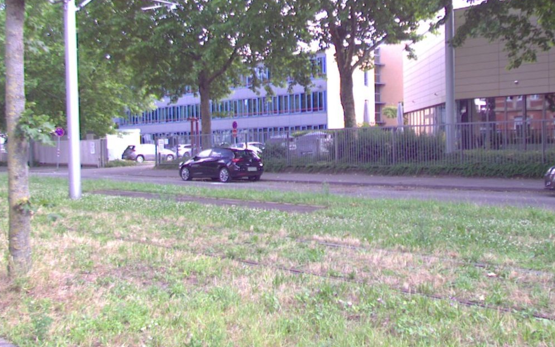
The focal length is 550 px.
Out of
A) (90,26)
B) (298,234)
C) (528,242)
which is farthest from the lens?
(90,26)

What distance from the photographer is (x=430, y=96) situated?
33.0 metres

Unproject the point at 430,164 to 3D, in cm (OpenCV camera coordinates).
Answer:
(602, -32, 2122)

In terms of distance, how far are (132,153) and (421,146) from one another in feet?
87.5

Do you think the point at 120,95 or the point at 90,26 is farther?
the point at 120,95

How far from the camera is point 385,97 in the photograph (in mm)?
61392

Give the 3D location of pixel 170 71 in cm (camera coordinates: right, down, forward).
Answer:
(-648, -614, 3456)

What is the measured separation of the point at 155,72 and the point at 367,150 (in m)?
13.3

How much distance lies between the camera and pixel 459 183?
1843 cm

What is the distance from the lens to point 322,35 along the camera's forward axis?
93.5ft

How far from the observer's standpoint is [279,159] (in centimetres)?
2885

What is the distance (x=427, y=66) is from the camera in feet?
110

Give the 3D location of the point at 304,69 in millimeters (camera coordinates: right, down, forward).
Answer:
(1400, -5033, 27149)

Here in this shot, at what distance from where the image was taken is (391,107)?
200 feet

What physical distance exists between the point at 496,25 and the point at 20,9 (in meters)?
14.5

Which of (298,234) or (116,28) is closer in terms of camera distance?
(298,234)

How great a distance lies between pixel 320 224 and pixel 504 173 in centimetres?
1193

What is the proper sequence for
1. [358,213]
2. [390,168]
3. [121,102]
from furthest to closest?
1. [121,102]
2. [390,168]
3. [358,213]

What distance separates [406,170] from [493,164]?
364 centimetres

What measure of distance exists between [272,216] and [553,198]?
26.1ft

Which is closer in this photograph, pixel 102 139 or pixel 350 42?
pixel 350 42

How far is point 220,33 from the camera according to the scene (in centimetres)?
2682

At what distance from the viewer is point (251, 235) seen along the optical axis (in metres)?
8.58
